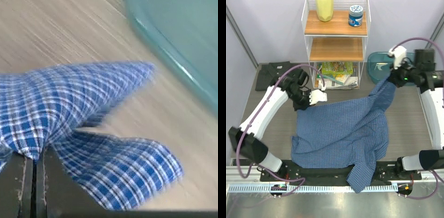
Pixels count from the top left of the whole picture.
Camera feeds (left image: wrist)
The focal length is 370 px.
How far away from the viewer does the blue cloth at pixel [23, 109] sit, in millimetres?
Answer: 145 millimetres.
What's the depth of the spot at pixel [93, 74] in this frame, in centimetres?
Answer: 17.9 centimetres.
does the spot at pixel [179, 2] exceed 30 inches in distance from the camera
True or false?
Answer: False.
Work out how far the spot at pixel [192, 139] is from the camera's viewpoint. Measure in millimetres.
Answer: 516 millimetres.
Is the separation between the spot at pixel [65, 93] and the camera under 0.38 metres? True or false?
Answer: True.
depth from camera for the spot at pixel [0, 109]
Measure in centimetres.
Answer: 14.8 centimetres.
